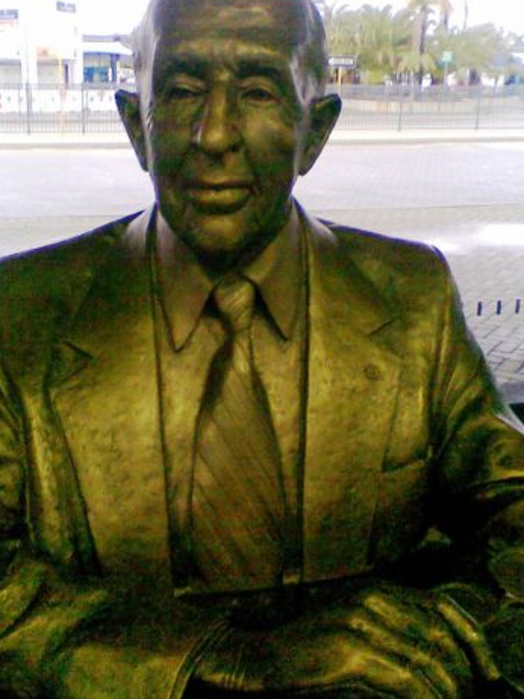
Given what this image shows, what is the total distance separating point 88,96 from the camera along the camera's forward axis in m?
24.3

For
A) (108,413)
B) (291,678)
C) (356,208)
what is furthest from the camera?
(356,208)

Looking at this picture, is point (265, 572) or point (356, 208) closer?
point (265, 572)

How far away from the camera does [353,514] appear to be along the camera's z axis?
5.16 feet

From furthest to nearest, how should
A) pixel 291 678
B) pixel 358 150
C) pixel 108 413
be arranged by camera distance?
pixel 358 150 → pixel 108 413 → pixel 291 678

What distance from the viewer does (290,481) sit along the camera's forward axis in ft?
5.11

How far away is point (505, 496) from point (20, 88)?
25221 mm

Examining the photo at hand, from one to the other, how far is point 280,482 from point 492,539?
349 millimetres

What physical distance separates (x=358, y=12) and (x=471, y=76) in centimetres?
790

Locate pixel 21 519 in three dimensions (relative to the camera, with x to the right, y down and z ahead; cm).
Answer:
(-39, 28, 153)

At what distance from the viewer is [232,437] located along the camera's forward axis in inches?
61.4

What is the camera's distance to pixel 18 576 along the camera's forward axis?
4.50 feet

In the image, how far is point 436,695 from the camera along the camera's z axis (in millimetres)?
1282

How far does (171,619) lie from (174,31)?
869mm

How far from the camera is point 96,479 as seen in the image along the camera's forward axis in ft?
4.94

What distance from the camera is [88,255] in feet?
5.67

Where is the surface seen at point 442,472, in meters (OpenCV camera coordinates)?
(0.32, 0.22, 1.66)

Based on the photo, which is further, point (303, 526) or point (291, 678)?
point (303, 526)

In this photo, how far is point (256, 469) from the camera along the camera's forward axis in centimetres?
156

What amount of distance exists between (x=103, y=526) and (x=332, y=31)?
1583 inches

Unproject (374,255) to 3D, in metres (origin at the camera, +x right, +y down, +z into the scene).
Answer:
(0.22, -0.18, 1.78)

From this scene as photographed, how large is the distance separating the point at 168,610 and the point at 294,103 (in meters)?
0.79

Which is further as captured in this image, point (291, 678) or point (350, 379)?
point (350, 379)
